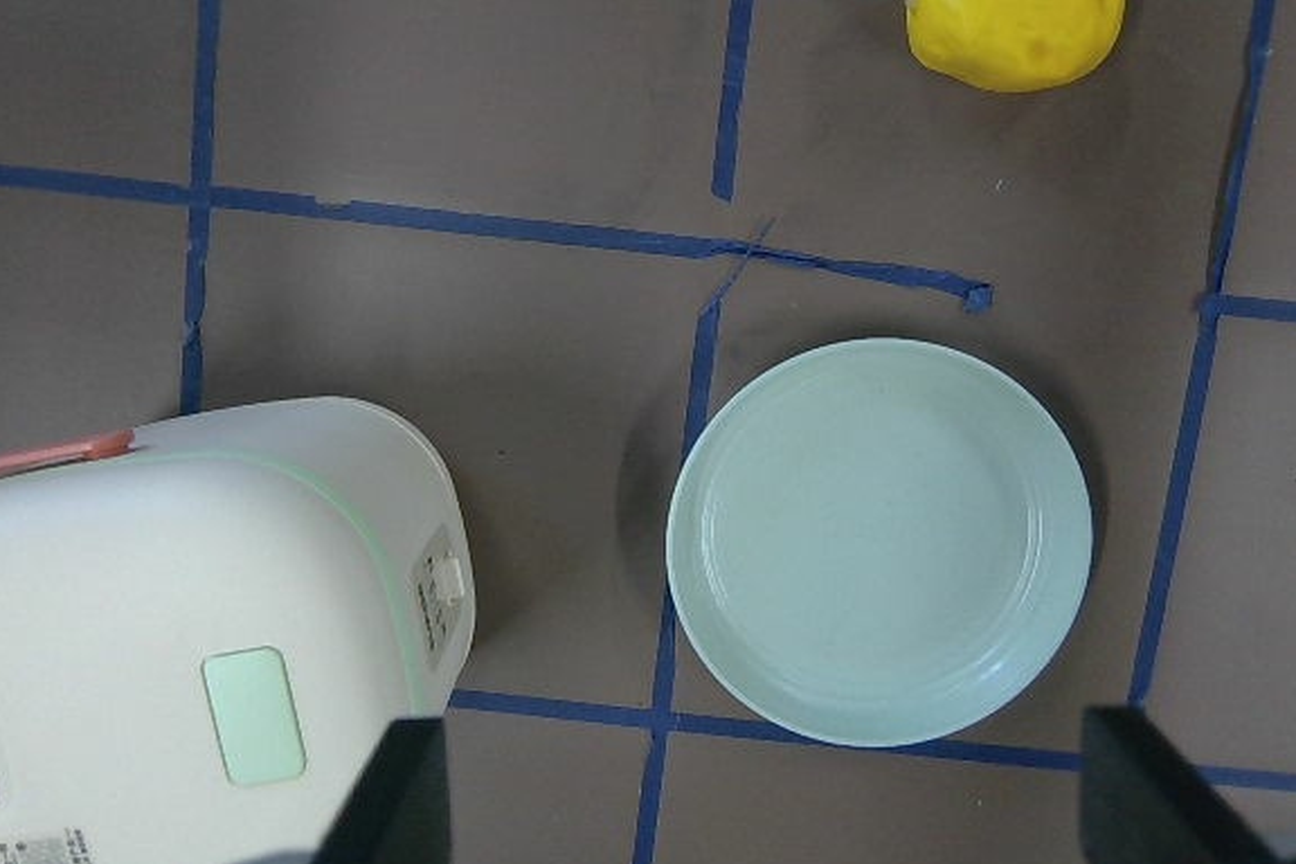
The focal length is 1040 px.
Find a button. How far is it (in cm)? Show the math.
Location: (248, 685)
Edges: (239, 652), (269, 782)
Size in pixels = sqrt((269 - 239)^2 + (782 - 652)^2) = 133 px
True size: about 4.4 cm
Distance from the camera = focal length * true size / size in pixels = 1040 * 4.4 / 133 = 34.4 cm
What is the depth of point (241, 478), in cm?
34.0
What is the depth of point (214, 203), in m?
0.49
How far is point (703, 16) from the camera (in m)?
0.48
